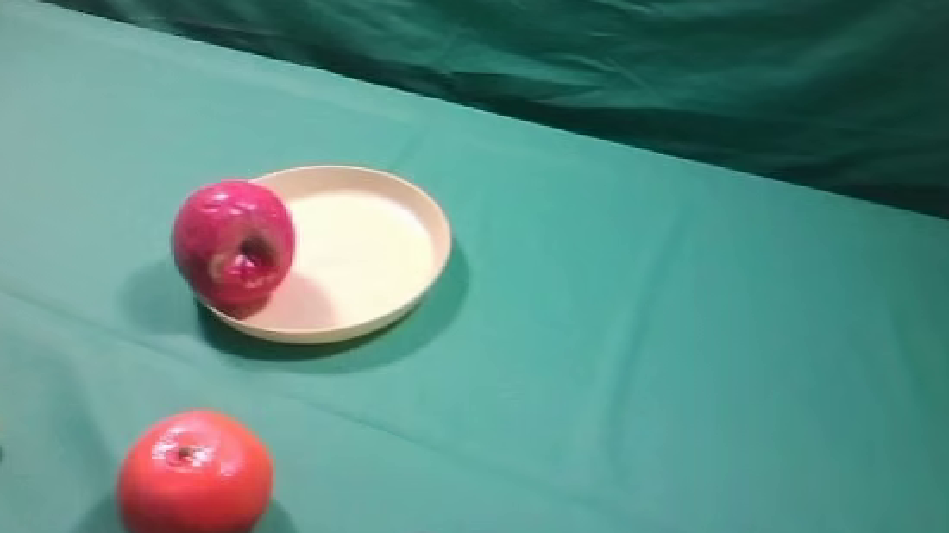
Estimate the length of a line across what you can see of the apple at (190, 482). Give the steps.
True size ≈ 7.5 cm
Opposite edges: (118, 482), (271, 482)
Size in pixels = 271 - 118 = 153 px
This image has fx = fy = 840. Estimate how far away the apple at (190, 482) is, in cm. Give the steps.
Distance from the camera = focal length * true size / size in pixels = 840 * 7.5 / 153 = 41.2 cm
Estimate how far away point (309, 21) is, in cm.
82.0
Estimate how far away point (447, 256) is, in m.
0.620
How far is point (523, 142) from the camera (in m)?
0.722
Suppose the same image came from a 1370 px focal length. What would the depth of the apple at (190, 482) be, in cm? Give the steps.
Distance from the camera = focal length * true size / size in pixels = 1370 * 7.5 / 153 = 67.2 cm
